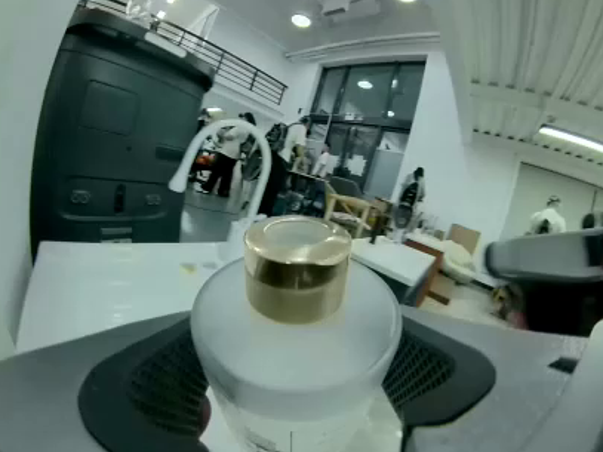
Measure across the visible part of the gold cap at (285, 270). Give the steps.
Physical size ≈ 3.4 cm
Opposite edges: (245, 270), (347, 270)
Apparent size = 347 - 245 = 102 px
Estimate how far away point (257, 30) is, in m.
5.279
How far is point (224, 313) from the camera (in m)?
0.077
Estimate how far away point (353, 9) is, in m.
4.146
